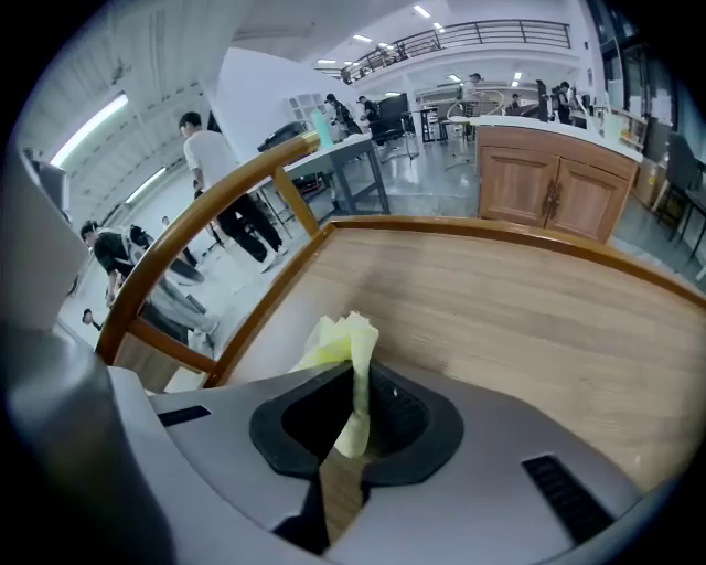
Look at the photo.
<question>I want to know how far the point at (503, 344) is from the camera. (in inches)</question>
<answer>3.3 inches from the camera.</answer>
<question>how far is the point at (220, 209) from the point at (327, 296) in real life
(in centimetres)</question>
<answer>That's roughly 14.3 centimetres.</answer>
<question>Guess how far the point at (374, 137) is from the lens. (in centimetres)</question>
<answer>About 193.1 centimetres from the camera.</answer>
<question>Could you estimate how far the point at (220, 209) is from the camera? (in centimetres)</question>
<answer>It's 13.1 centimetres away.</answer>
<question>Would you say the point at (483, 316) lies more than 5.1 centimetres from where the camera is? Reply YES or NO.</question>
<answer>YES.</answer>
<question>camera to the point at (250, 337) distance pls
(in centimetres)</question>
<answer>It's about 16.6 centimetres away.</answer>
